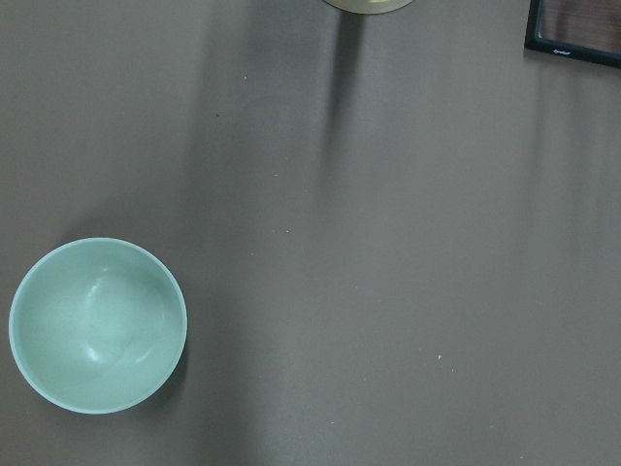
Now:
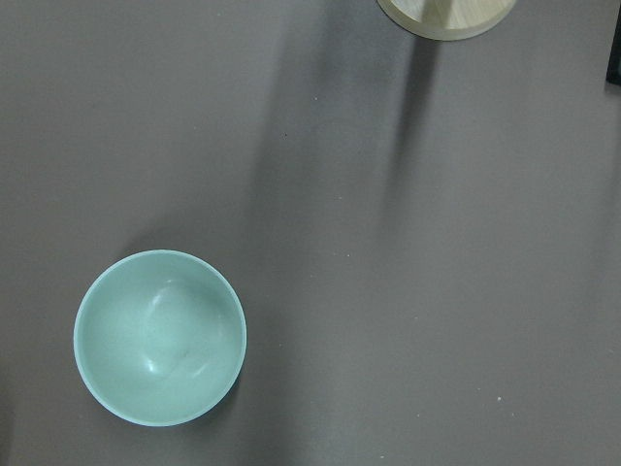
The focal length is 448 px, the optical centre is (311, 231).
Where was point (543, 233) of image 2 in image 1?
[472, 197]
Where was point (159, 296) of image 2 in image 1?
[98, 285]
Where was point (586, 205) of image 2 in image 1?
[511, 168]
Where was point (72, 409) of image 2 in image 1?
[17, 406]
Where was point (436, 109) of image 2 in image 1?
[364, 82]
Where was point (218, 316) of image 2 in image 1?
[161, 301]
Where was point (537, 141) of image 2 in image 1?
[462, 109]
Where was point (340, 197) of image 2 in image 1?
[275, 174]
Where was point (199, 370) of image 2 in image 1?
[145, 355]
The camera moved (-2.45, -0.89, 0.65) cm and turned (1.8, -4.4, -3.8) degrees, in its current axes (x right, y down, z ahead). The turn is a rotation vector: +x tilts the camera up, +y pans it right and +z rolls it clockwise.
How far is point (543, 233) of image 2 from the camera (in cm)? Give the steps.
In image 1: (472, 197)
Lens distortion: small
Corrected for the turn = (472, 197) rotated by (-1.8, 4.4, 3.8) degrees = (513, 222)
Disparity in x = 513 - 543 = -30 px
Pixels from centre = 513 - 311 = 202 px
Depth = (focal length * move right - pixels from centre * move ahead) / disparity = (448 * (-2.45) - 202 * 0.65) / (-30) = (-1097.6 - 131.3) / (-30) = -1228.9 / (-30) = 41.0 cm
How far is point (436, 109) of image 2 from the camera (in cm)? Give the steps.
In image 1: (364, 82)
Lens distortion: small
Corrected for the turn = (364, 82) rotated by (-1.8, 4.4, 3.8) degrees = (408, 101)
Disparity in x = 408 - 436 = -28 px
Pixels from centre = 408 - 311 = 97 px
Depth = (focal length * move right - pixels from centre * move ahead) / disparity = (448 * (-2.45) - 97 * 0.65) / (-28) = (-1097.6 - 63.05) / (-28) = -1160.65 / (-28) = 41.5 cm
